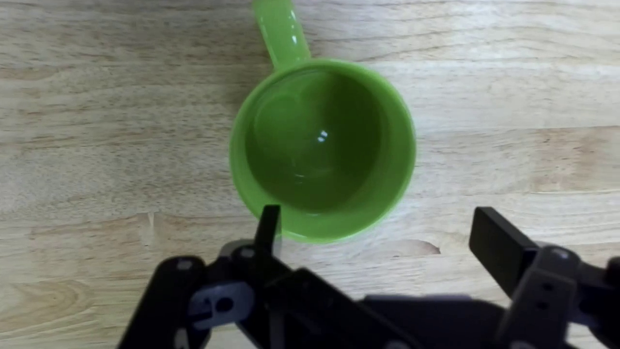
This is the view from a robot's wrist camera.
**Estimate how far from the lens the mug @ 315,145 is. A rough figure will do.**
25 centimetres.

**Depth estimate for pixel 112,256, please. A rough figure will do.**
27 centimetres.

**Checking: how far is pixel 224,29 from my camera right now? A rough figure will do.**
23 centimetres.

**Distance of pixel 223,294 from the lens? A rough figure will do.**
11 centimetres.

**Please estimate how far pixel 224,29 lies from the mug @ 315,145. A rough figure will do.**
10 centimetres.

